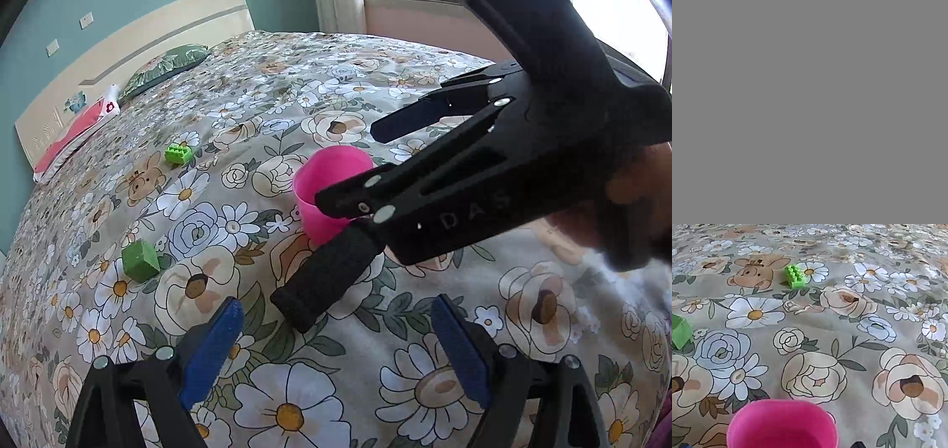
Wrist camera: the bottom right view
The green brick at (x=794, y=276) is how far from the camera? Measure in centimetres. Around 38.1 centimetres.
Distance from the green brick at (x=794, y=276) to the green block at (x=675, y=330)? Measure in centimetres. 20.2 centimetres
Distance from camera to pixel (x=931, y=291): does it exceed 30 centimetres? yep
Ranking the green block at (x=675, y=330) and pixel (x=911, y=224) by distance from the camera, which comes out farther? Pixel (x=911, y=224).
